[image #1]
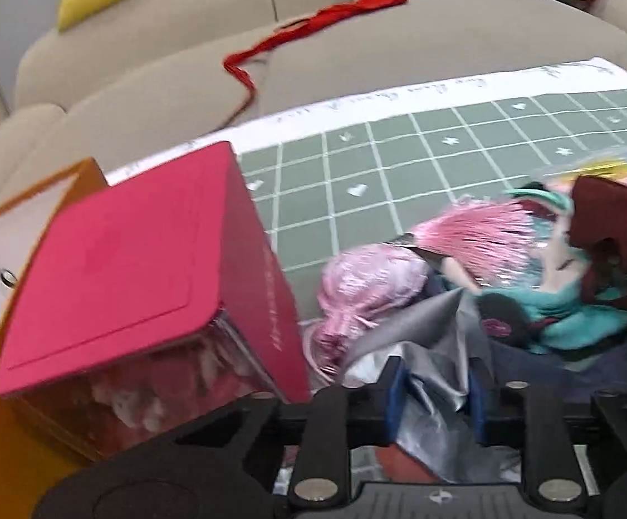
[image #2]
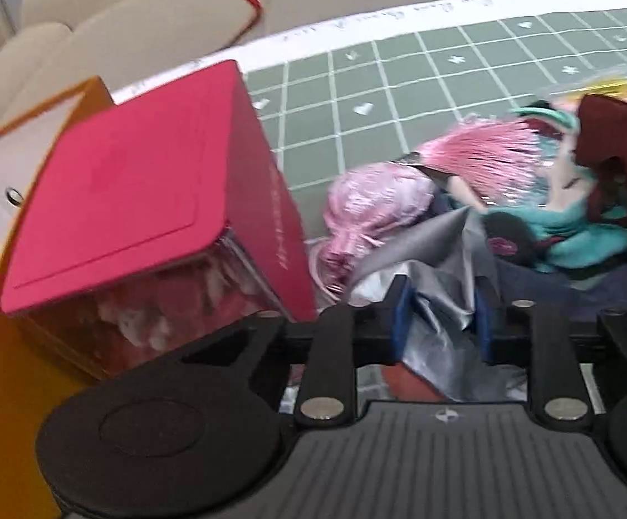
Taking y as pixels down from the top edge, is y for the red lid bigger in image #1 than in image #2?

yes

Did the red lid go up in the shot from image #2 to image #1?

no

